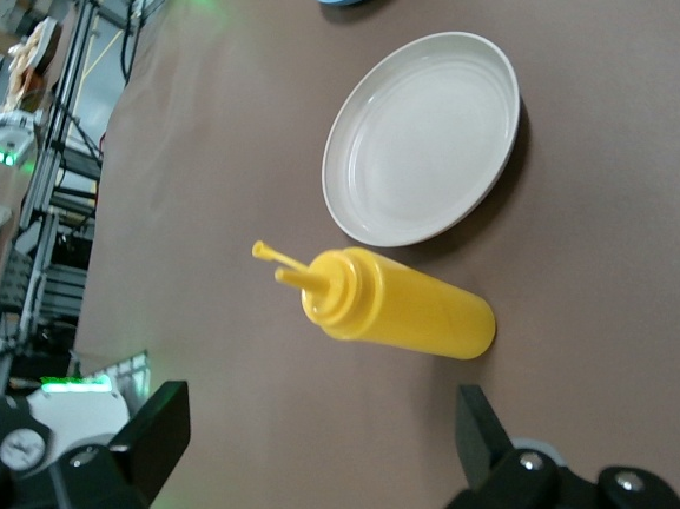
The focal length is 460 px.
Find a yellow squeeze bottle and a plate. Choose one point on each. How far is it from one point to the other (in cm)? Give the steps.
Yellow squeeze bottle: pixel (360, 293), depth ≈ 21.8 cm
Plate: pixel (422, 134), depth ≈ 40.9 cm
Offset across the image ≈ 12.9 cm
Depth offset = 40.9 - 21.8 = 19.1 cm
Distance = sqrt(offset across the image^2 + depth offset^2) = sqrt(12.9^2 + 19.1^2) = 23.0 cm
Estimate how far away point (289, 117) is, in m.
0.571
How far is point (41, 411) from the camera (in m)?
0.515
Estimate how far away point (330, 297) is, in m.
0.219
